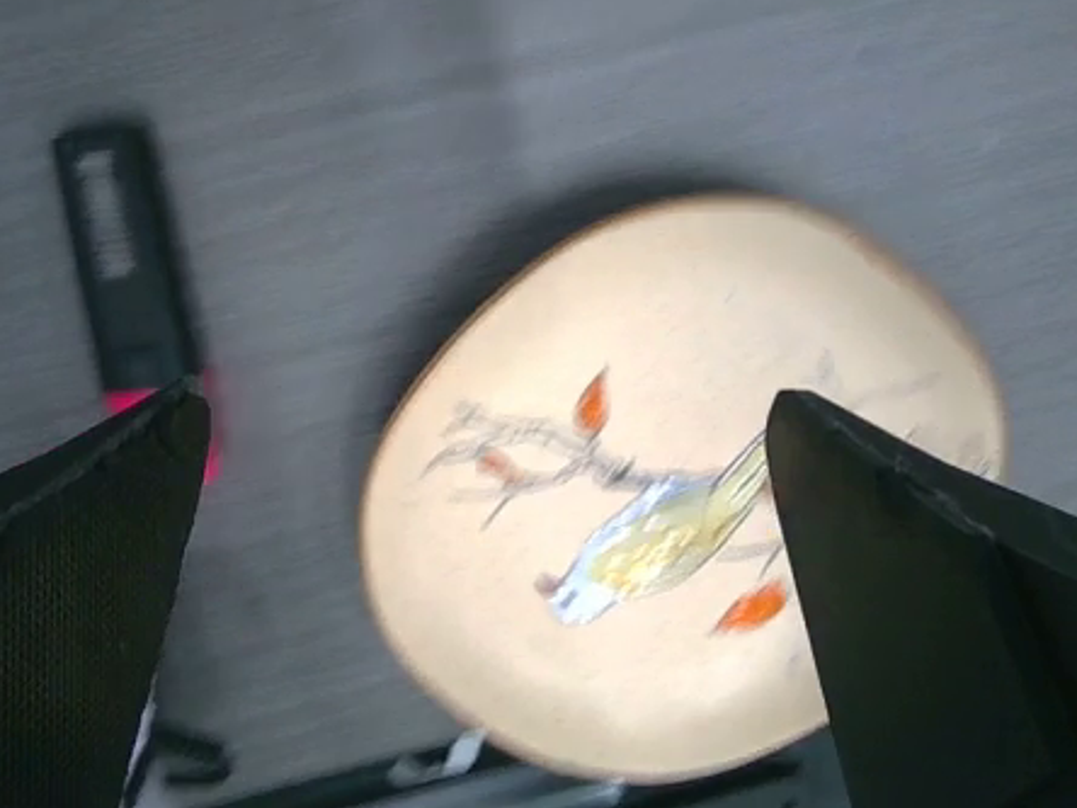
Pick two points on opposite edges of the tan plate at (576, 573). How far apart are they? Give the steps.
Physical size ~ 19.7 cm
Opposite edges: (490, 734), (848, 230)
Size in the image = sqrt((848 - 490)**2 + (734 - 230)**2) = 618 px
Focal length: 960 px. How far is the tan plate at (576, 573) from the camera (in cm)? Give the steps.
Depth = focal length * physical size / size in the image = 960 * 19.7 / 618 = 30.6 cm
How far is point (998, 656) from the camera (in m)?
0.079
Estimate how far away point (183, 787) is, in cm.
30.2
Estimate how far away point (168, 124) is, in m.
0.258
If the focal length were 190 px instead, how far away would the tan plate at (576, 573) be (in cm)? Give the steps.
Depth = focal length * physical size / size in the image = 190 * 19.7 / 618 = 6.1 cm
